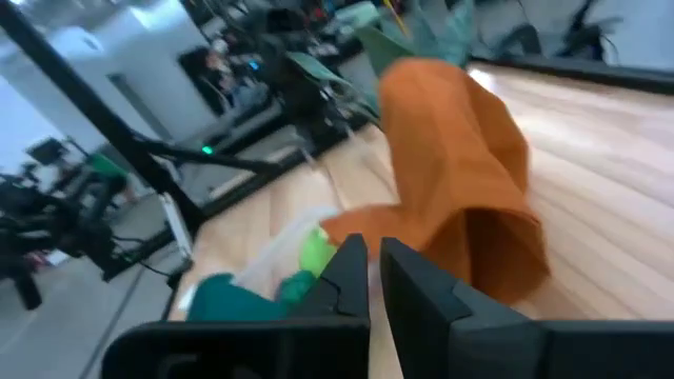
> Identify whichever of the spot at (x=119, y=146) and the spot at (x=343, y=231) lies farther from the camera.
spot at (x=119, y=146)
> which one closer to camera, the spot at (x=405, y=350) or the spot at (x=444, y=253)?
spot at (x=405, y=350)
> Where along the depth axis is the spot at (x=442, y=162), counting from the camera (cm)? Just the number.
20.2
> I'm trying to tell which is farther from the camera, the spot at (x=373, y=38) or the spot at (x=672, y=104).
spot at (x=672, y=104)
> what is distance between the spot at (x=343, y=231) and the spot at (x=442, y=162)
[cm] Just the number.
17.3
